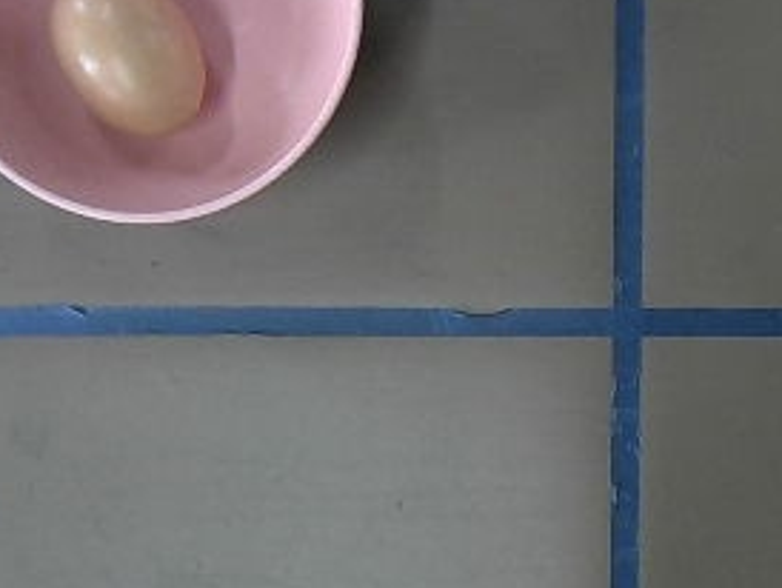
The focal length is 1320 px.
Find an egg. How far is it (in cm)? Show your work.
Pixel: (127, 49)
Opposite edges: (75, 93), (180, 9)
Size in pixels = sqrt((180 - 75)^2 + (93 - 9)^2) = 134 px
Real size: about 4.2 cm
Depth = focal length * real size / size in pixels = 1320 * 4.2 / 134 = 41.4 cm
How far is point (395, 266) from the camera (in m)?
0.45
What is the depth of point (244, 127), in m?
0.44
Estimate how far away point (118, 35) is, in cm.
41.3
